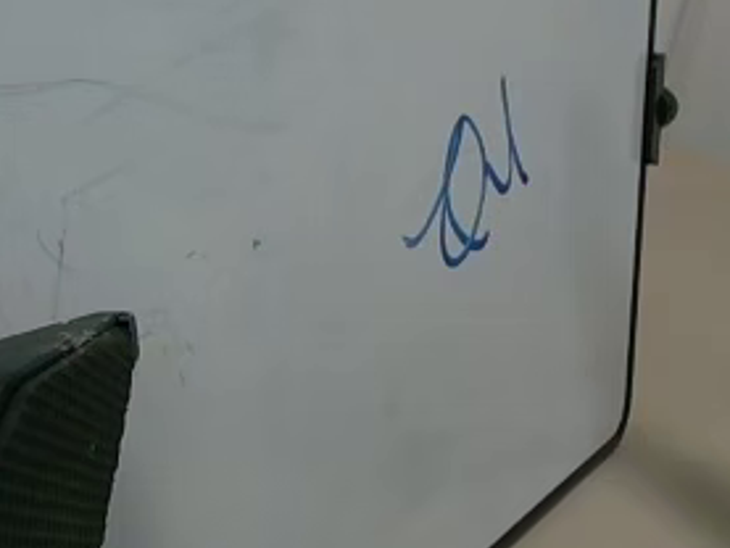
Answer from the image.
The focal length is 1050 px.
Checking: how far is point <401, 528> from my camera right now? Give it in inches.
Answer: 8.4 inches
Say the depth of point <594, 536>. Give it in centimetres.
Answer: 27.3 centimetres
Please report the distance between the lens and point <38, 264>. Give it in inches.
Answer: 5.0 inches
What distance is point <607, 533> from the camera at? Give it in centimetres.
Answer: 27.6 centimetres
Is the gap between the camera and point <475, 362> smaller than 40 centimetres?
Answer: yep
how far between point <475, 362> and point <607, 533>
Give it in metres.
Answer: 0.077 metres
